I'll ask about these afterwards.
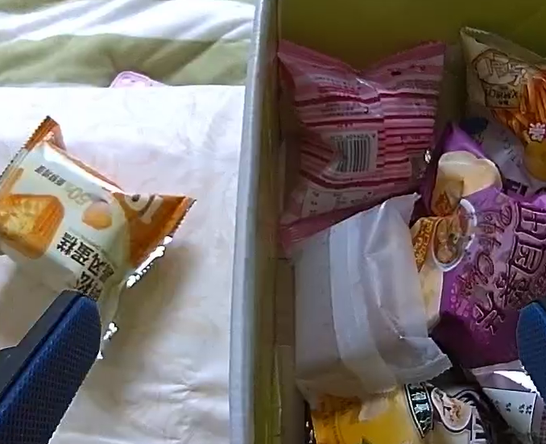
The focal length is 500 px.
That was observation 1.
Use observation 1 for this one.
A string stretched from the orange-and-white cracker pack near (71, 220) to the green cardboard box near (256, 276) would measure 12.1cm.
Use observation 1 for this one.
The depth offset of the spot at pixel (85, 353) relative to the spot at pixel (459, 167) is -14.2cm.
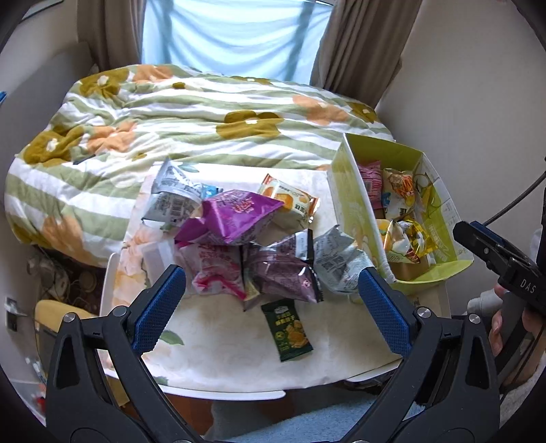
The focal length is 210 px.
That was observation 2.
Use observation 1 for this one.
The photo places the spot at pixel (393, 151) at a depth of 26.3cm.
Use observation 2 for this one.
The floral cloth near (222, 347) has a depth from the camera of 25.3cm.
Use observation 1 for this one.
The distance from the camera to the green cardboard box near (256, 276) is 17.7cm.
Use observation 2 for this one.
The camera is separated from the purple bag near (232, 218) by 25.3cm.
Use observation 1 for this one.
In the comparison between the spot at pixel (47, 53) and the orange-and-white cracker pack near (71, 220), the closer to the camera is the orange-and-white cracker pack near (71, 220).
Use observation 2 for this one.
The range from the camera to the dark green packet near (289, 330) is 28.0cm.
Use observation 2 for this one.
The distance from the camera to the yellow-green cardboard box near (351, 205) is 35.0cm.
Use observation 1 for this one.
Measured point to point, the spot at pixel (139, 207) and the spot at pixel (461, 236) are 16.7cm apart.
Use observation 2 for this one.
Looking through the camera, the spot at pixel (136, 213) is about 33.9cm away.
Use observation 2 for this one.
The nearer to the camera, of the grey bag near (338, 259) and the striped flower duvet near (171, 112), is the grey bag.
